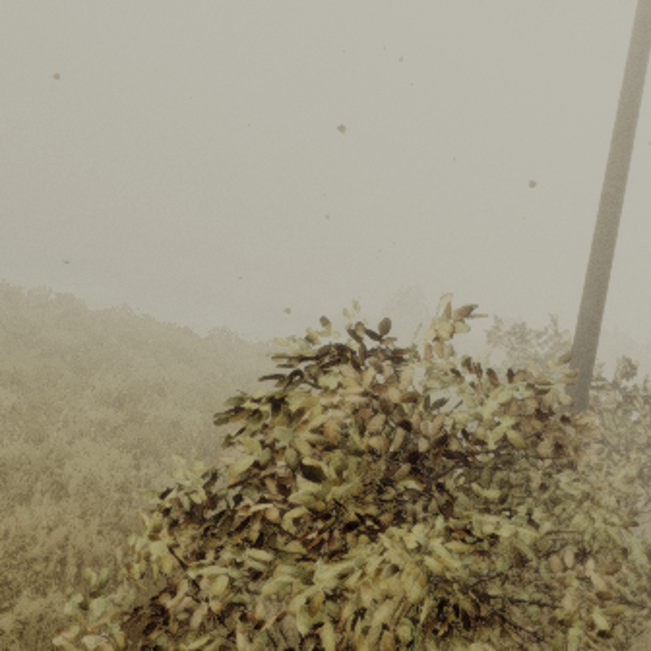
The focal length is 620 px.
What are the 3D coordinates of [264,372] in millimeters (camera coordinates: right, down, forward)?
(-1201, 1073, 14070)

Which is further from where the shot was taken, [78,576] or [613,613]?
[78,576]

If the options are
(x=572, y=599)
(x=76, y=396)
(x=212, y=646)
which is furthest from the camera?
(x=76, y=396)

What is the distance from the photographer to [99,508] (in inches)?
234

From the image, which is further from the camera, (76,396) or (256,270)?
(256,270)

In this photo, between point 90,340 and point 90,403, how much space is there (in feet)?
13.4

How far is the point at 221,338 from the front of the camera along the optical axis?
16.9 m

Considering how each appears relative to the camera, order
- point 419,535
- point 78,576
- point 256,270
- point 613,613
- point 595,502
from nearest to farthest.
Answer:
point 419,535 < point 613,613 < point 595,502 < point 78,576 < point 256,270

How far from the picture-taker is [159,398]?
10.9 metres

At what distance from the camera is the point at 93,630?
390 centimetres

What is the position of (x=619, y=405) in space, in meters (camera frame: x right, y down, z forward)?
(3.29, 0.91, 6.43)

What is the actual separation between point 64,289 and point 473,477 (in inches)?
900

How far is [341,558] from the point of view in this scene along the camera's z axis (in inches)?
111

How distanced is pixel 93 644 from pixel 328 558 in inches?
68.3

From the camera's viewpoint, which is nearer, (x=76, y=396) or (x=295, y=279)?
(x=76, y=396)

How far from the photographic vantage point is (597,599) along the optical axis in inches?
125

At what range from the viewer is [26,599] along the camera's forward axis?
4.60 meters

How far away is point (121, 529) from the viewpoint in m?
6.15

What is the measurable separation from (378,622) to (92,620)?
2.37 m

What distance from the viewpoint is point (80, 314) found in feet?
52.1

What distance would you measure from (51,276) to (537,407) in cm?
2682
